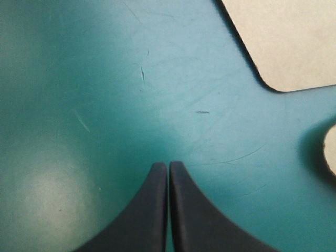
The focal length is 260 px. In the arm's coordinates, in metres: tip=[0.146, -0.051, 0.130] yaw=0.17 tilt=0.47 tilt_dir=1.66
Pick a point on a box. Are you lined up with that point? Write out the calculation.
Box: at (283, 42)
Spot straight below the gripper: (164, 167)
Gap right in the image ≈ 0.088 m
Gap up in the image ≈ 0.087 m
Image right, in the arm's axes = (cos(yaw), sin(yaw)) = (cos(0.17), sin(0.17)) = (0.986, 0.169)
Image up, in the arm's axes = (-sin(yaw), cos(yaw)) = (-0.169, 0.986)
Move = gap right · image right + gap up · image up = 0.088 · (0.986, 0.169) + 0.087 · (-0.169, 0.986) = (0.072, 0.101) m
New position = tip + move = (0.146, -0.051) + (0.072, 0.101) = (0.218, 0.050) m
Distance to move = √(0.072² + 0.101²) = 0.124 m
Lined up (within 0.02 m)? 0.124 ≥ 0.02, so no
